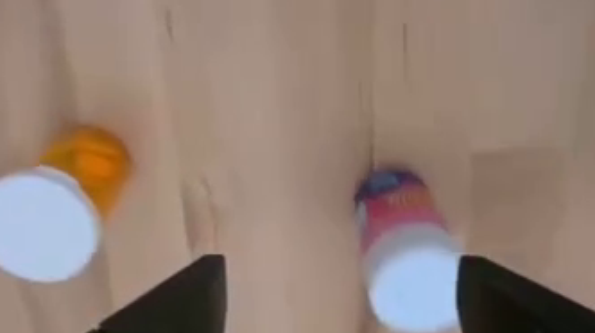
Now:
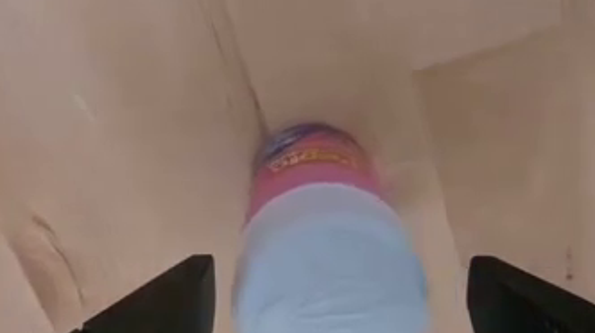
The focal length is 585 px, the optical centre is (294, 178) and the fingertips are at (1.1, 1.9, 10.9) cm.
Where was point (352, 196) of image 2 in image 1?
[435, 235]
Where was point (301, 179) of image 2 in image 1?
[414, 217]
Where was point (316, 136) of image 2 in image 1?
[409, 180]
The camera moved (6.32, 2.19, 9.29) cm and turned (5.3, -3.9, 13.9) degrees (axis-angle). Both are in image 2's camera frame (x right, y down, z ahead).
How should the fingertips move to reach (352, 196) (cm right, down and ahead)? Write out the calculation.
Same point in image 1: (435, 235)
Lens distortion: small
Corrected for the turn = (435, 235) rotated by (-5.3, 3.9, -13.9) degrees = (496, 250)
Parallax in x = 496 - 352 = 144 px
Pixels from centre = 496 - 294 = 202 px
Depth = (focal length * move right - pixels from centre * move ahead) / parallax = (585 * 6.32 - 202 * 9.29) / 144 = (3697.2 - 1876.58) / 144 = 1820.62 / 144 = 12.6 cm
Right of the camera = (x - centre x) * depth / focal length = (352 - 294) * 12.6 / 585 = 1.2 cm
Down from the camera = (y - centre y) * depth / focal length = (196 - 178) * 12.6 / 585 = 0.4 cm
From the fingertips = (right, down, depth) - fingertips = (1.2, 0.4, 12.6) - (1.1, 1.9, 10.9) = (0.1, -1.5, 1.7) cm
Between the fingers? no
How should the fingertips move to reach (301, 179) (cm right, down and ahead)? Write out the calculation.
Same point in image 1: (414, 217)
Lens distortion: small
Corrected for the turn = (414, 217) rotated by (-5.3, 3.9, -13.9) degrees = (470, 237)
Parallax in x = 470 - 301 = 169 px
Pixels from centre = 470 - 294 = 176 px
Depth = (focal length * move right - pixels from centre * move ahead) / parallax = (585 * 6.32 - 176 * 9.29) / 169 = (3697.2 - 1635.04) / 169 = 2062.16 / 169 = 12.2 cm
Right of the camera = (x - centre x) * depth / focal length = (301 - 294) * 12.2 / 585 = 0.1 cm
Down from the camera = (y - centre y) * depth / focal length = (179 - 178) * 12.2 / 585 = 0.0 cm
From the fingertips = (right, down, depth) - fingertips = (0.1, 0.0, 12.2) - (1.1, 1.9, 10.9) = (-1.0, -1.9, 1.3) cm
Between the fingers? no
